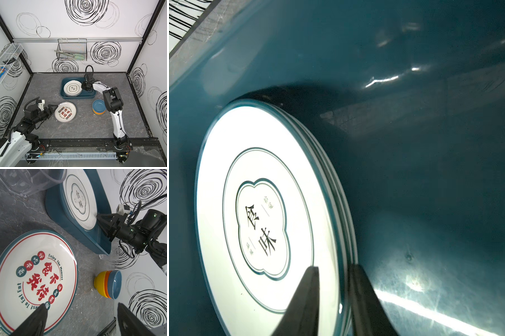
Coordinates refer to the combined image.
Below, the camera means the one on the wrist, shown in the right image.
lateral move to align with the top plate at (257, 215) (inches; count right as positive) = -2.6
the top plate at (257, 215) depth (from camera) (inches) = 6.6
